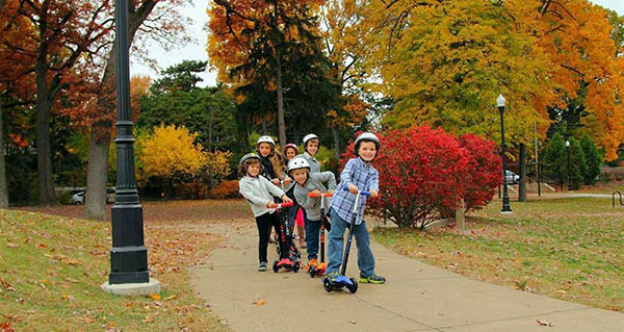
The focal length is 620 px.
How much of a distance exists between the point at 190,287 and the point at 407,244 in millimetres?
5380

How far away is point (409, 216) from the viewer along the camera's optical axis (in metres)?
14.1

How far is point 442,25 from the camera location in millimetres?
26609

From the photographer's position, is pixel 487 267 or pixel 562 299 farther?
pixel 487 267

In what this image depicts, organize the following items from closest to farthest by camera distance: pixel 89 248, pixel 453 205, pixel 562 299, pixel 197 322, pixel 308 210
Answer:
pixel 197 322, pixel 562 299, pixel 308 210, pixel 89 248, pixel 453 205

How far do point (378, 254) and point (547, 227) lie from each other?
1014 cm

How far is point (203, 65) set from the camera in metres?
66.9

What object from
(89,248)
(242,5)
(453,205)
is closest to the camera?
(89,248)

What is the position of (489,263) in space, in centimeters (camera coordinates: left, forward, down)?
(-278, 967, 153)

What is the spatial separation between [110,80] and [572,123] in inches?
2232

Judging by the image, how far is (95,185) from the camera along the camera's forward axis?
789 inches

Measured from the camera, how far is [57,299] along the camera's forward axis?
6102 mm

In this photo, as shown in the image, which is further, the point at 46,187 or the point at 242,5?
the point at 46,187

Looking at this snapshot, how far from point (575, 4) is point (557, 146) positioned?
21687mm

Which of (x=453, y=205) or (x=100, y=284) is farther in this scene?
(x=453, y=205)

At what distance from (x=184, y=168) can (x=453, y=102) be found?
78.9 ft

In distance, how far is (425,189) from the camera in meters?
13.4

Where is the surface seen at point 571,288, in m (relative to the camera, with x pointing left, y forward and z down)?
(-3.35, 7.97, 1.58)

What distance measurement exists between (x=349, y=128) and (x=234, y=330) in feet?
152

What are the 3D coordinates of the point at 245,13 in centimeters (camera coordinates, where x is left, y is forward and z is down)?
(289, 2703, -669)

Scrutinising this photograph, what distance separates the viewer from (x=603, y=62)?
110 feet

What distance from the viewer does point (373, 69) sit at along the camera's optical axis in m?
33.7

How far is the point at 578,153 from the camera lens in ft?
171
